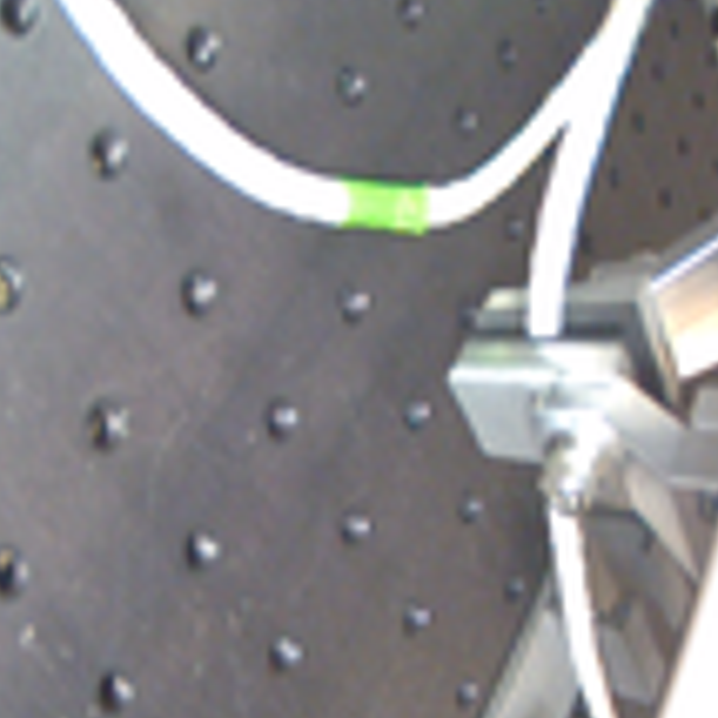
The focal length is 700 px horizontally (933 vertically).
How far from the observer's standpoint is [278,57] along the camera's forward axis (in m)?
0.131

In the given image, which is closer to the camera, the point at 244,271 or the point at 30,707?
the point at 30,707

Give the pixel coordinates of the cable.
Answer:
(385, 204)

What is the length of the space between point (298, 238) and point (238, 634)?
0.186 feet

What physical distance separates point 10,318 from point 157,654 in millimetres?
49

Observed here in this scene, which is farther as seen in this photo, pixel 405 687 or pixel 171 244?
pixel 405 687

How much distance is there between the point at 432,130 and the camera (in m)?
0.156

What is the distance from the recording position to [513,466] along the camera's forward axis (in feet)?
0.560

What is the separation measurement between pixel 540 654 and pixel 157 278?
0.120 m

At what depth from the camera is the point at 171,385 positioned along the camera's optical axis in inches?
4.58

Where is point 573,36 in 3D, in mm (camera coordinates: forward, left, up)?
(193, -63, 71)

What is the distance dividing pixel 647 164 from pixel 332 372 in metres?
0.139

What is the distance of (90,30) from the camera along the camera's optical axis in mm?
103

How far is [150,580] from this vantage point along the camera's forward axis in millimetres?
113

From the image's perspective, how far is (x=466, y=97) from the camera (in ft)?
0.536

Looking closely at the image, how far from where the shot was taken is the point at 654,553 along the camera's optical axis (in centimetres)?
17.1

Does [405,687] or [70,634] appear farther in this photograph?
[405,687]

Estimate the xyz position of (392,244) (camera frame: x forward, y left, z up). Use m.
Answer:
(0.147, -0.007, 0.018)
